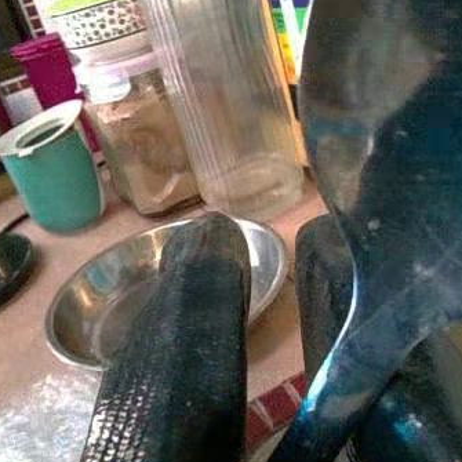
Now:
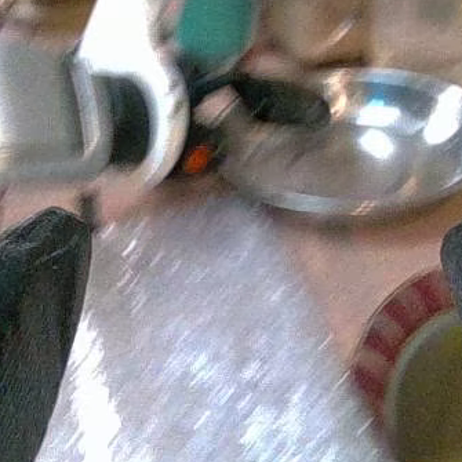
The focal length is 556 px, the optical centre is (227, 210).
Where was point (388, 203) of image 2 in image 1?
hidden
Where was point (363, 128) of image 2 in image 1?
hidden
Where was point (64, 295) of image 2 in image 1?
on the gripper
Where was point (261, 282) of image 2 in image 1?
hidden
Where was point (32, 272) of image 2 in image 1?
on the gripper
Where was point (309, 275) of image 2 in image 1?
hidden
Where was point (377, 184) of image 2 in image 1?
hidden
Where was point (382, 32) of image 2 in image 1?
[204, 177]
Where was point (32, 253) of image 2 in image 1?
on the gripper
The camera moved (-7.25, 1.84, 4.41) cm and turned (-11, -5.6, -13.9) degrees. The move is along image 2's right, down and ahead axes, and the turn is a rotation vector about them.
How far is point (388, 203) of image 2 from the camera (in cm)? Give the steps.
Same point in image 1: hidden, so can't triangulate
Estimated depth ~ 27.0 cm
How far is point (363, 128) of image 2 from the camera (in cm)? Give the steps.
Same point in image 1: hidden, so can't triangulate
Estimated depth ~ 35.8 cm
